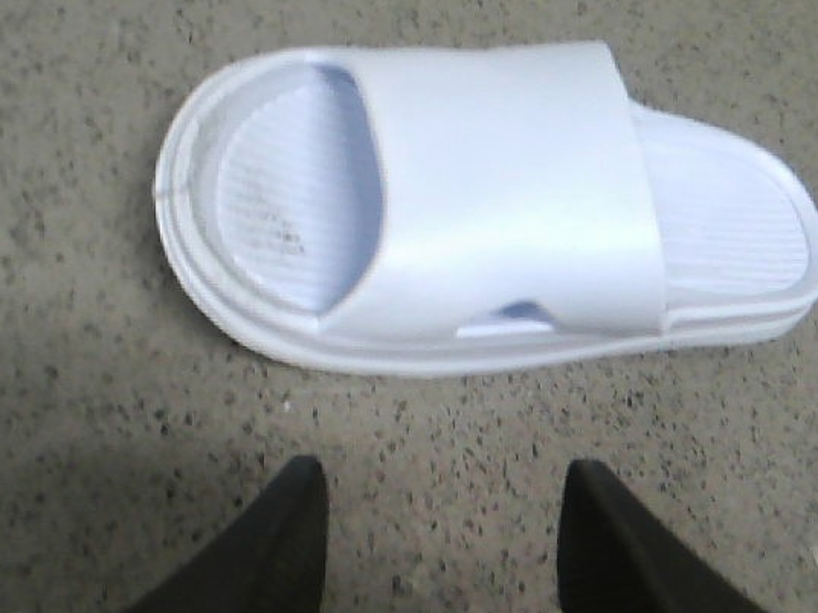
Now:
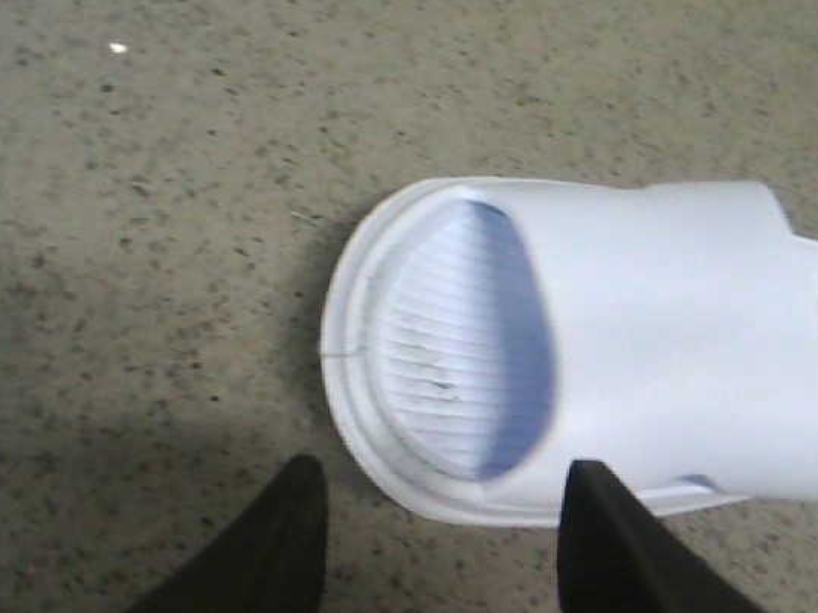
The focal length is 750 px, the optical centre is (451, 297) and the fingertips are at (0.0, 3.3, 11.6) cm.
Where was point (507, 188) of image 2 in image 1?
[353, 52]
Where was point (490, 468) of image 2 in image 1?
[330, 305]
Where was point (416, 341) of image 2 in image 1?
[259, 194]
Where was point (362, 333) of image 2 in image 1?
[191, 170]
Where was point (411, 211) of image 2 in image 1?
[253, 68]
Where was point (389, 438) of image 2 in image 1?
[219, 269]
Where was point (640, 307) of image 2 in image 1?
[469, 147]
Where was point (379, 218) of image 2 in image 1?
[221, 76]
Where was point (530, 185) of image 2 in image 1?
[377, 51]
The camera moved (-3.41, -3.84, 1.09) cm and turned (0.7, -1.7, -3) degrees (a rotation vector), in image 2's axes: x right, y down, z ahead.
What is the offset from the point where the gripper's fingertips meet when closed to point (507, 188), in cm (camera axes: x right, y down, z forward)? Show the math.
Match in image 1: (353, 52)
Lens distortion: small
Corrected for the turn = (353, 52) rotated by (-0.7, 1.7, 3) degrees = (388, 59)
Shift in y = 59 - 188 = -129 px
Pixels from centre = 59 - 297 = -238 px
Depth = (focal length * move down - pixels from centre * move ahead) / shift = (750 * (-3.84) - (-238) * 1.09) / (-129) = (-2880 - (-259.42)) / (-129) = -2620.58 / (-129) = 20.3 cm
Right of the camera = (x - centre x) * depth / focal length = (507 - 451) * 20.3 / 750 = 1.5 cm
Down from the camera = (y - centre y) * depth / focal length = (188 - 297) * 20.3 / 750 = -3.0 cm
From the fingertips = (right, down, depth) - fingertips = (1.5, -3.0, 20.3) - (0.0, 3.3, 11.6) = (1.5, -6.3, 8.7) cm
Would closing now pinch that exact spot? no
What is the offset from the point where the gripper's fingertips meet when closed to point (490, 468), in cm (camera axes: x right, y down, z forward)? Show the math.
Match in image 1: (330, 305)
Lens distortion: small
Corrected for the turn = (330, 305) rotated by (-0.7, 1.7, 3) degrees = (352, 308)
Shift in y = 308 - 468 = -160 px
Pixels from centre = 308 - 297 = 11 px
Depth = (focal length * move down - pixels from centre * move ahead) / shift = (750 * (-3.84) - 11 * 1.09) / (-160) = (-2880 - 11.99) / (-160) = -2891.99 / (-160) = 18.1 cm
Right of the camera = (x - centre x) * depth / focal length = (490 - 451) * 18.1 / 750 = 0.9 cm
Down from the camera = (y - centre y) * depth / focal length = (468 - 297) * 18.1 / 750 = 4.1 cm
From the fingertips = (right, down, depth) - fingertips = (0.9, 4.1, 18.1) - (0.0, 3.3, 11.6) = (0.9, 0.8, 6.5) cm
Would closing now pinch that exact spot? no
